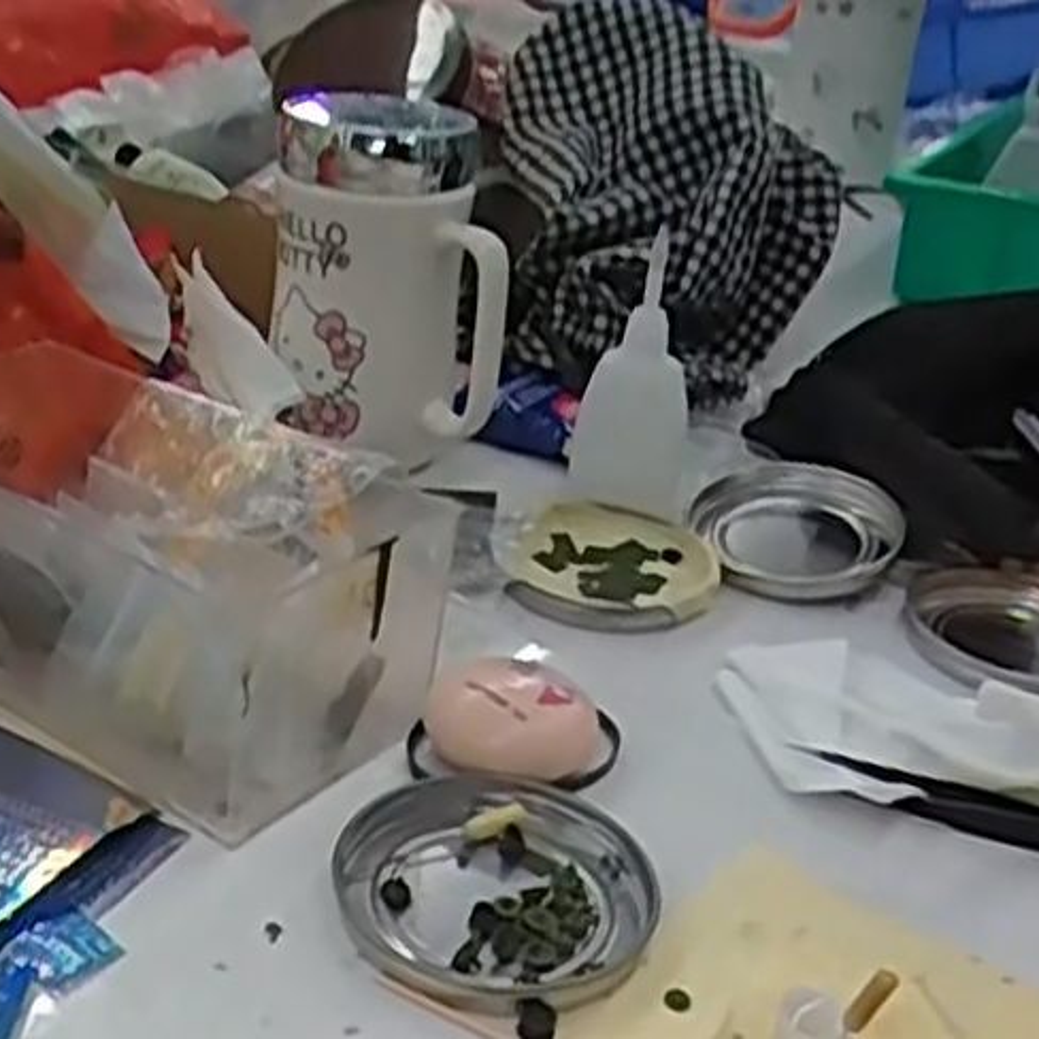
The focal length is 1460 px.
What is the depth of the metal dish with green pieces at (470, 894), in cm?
36.6
